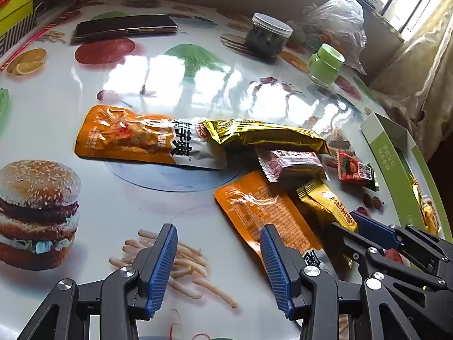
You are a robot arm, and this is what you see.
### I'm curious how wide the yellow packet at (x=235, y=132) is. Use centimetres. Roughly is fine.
I'd say 2 cm.

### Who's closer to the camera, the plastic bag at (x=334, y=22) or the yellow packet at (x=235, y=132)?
The closer one is the yellow packet.

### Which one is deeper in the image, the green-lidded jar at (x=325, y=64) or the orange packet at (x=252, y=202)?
Looks like the green-lidded jar.

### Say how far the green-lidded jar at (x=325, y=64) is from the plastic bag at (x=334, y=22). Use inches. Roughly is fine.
Estimated: 8 in.

